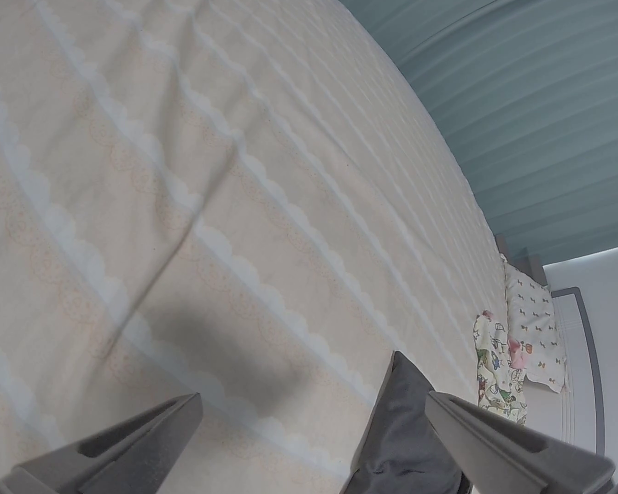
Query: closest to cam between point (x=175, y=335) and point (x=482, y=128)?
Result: point (x=175, y=335)
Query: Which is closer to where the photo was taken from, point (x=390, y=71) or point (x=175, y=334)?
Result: point (x=175, y=334)
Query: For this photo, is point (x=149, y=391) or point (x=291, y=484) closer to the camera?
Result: point (x=149, y=391)
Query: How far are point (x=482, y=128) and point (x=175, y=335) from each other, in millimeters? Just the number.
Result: 1626
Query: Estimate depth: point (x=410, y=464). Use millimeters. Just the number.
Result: 185
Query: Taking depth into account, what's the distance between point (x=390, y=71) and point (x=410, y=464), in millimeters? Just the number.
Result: 1077
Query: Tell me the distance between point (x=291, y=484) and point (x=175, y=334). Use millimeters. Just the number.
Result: 141
